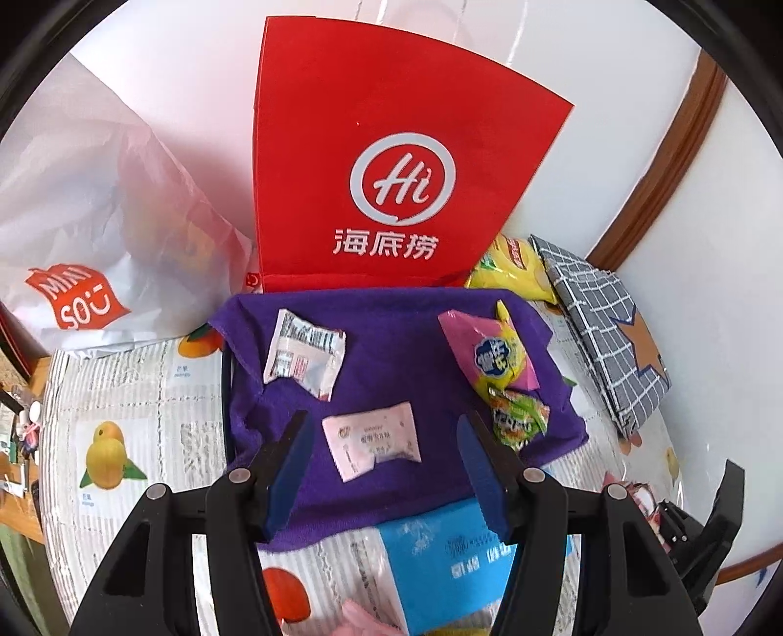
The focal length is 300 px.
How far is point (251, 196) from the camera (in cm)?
28.9
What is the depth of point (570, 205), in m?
0.426
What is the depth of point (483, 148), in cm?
18.7
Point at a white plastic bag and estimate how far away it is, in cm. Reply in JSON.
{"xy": [150, 259], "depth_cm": 15.7}
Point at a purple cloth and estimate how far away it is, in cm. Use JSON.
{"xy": [398, 354], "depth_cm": 30.0}
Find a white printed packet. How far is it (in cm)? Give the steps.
Location: (306, 352)
Edges: (270, 344), (341, 366)
Apparent size = √((341 - 270)² + (366 - 344)²) = 74 px
True size ≈ 6.6 cm
Distance from the camera = focal length · true size / apparent size = 300 · 6.6 / 74 = 26.8 cm
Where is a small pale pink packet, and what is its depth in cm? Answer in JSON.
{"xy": [360, 440], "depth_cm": 22.7}
